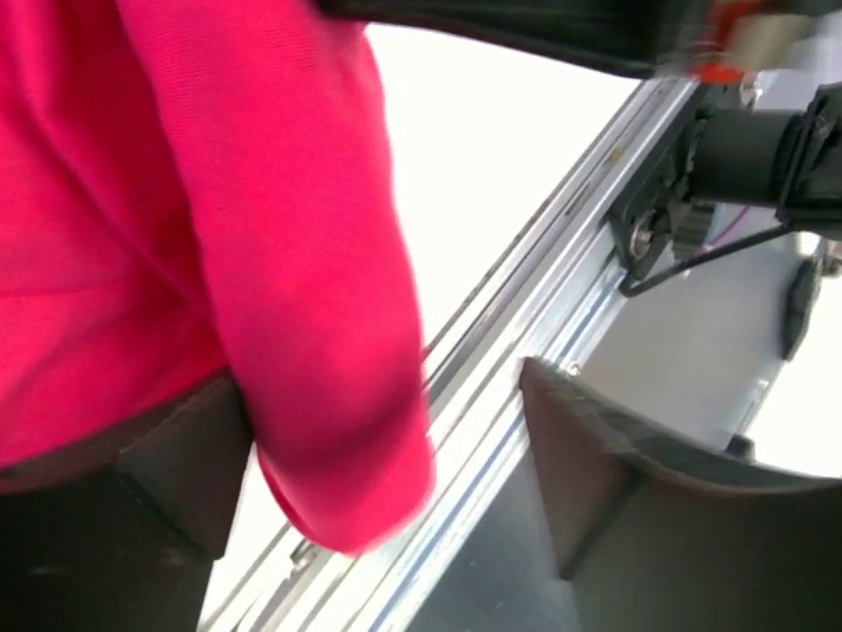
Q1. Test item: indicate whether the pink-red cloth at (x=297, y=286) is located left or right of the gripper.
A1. left

